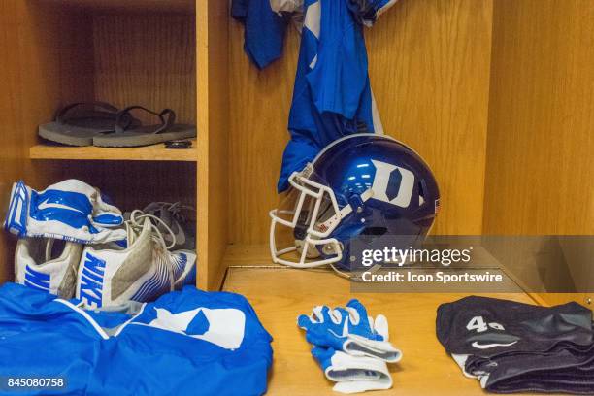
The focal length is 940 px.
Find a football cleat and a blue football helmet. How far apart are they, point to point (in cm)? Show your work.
Football cleat: pixel (133, 267), depth ≈ 163.5 cm
Blue football helmet: pixel (353, 201), depth ≈ 187.1 cm
Offset across the image ≈ 41.1 cm
Depth offset = 187.1 − 163.5 = 23.6 cm
Distance = √(offset across the image² + depth offset²) = √(41.1² + 23.6²) = 47.4 cm
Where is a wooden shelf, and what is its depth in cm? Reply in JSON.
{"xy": [113, 153], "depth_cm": 170.4}
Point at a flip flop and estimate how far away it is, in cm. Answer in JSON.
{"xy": [144, 131], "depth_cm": 182.7}
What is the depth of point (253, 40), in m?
2.062
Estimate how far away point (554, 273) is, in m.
1.731
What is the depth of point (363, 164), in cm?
189.4
